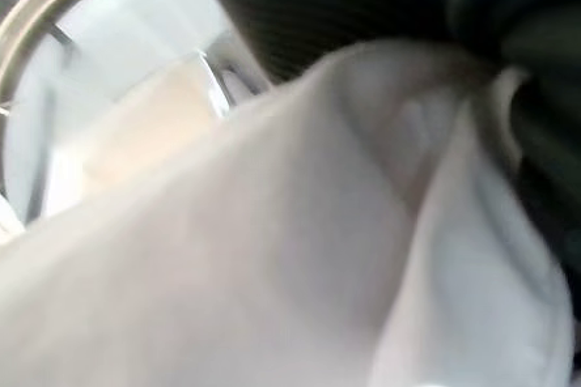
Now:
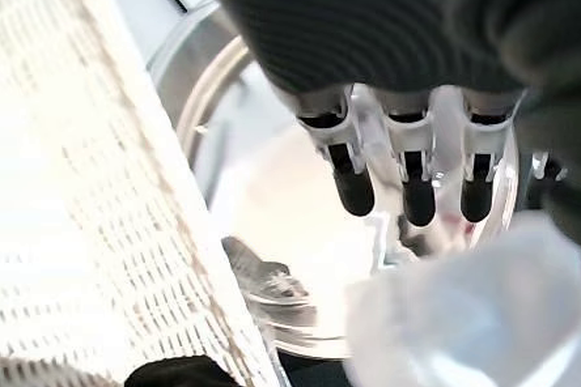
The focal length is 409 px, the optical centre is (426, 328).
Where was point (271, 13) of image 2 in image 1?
on the gripper
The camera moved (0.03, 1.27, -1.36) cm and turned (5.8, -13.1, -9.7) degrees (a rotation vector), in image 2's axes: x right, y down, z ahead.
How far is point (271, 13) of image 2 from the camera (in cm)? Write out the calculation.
Match in image 1: it moves with the camera, so can't triangulate
Depth by eye ≈ 7.0 cm
